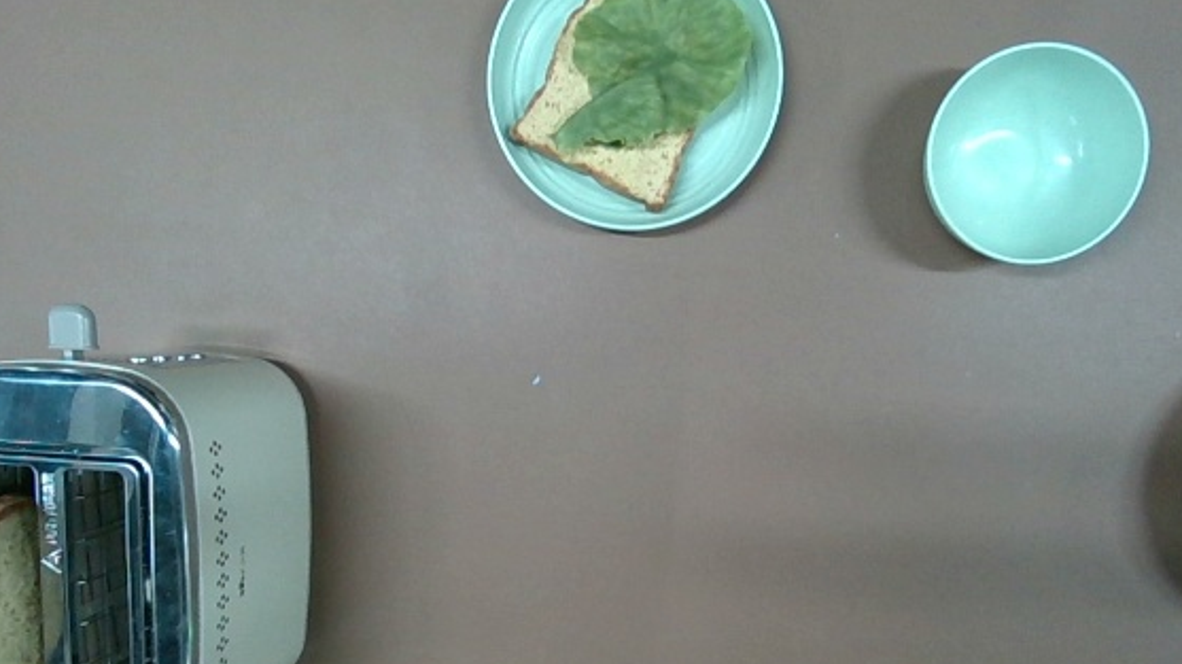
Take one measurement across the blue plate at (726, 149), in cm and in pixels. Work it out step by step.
Actual size ≈ 19.8 cm
Opposite edges: (489, 77), (781, 77)
Apparent size = 781 - 489 = 292 px
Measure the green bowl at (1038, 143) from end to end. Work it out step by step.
Actual size ≈ 13.3 cm
Opposite edges: (926, 153), (1149, 153)
Apparent size = 1149 - 926 = 223 px
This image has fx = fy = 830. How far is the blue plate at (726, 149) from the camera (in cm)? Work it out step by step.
Depth = focal length · actual size / apparent size = 830 · 19.8 / 292 = 56.3 cm
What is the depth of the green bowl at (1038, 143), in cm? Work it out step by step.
Depth = focal length · actual size / apparent size = 830 · 13.3 / 223 = 49.5 cm
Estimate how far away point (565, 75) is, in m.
0.553
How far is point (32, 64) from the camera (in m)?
0.595
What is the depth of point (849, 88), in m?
0.562
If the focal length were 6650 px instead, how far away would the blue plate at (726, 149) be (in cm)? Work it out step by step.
Depth = focal length · actual size / apparent size = 6650 · 19.8 / 292 = 450.9 cm
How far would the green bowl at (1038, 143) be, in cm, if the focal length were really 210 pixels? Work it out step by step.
Depth = focal length · actual size / apparent size = 210 · 13.3 / 223 = 12.5 cm
